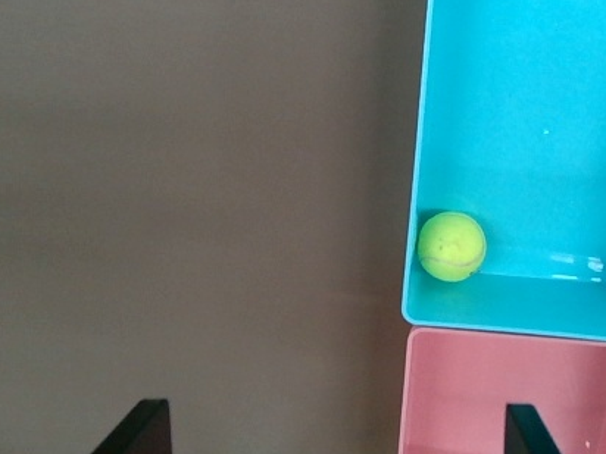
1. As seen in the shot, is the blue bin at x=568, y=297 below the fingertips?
No.
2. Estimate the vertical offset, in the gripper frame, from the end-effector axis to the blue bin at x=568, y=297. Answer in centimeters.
Shift 7.1 cm down.
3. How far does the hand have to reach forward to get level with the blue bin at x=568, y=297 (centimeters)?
Roughly 38.3 cm ahead of the tips.
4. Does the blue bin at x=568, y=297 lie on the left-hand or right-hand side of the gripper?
It's right for the blue bin at x=568, y=297.
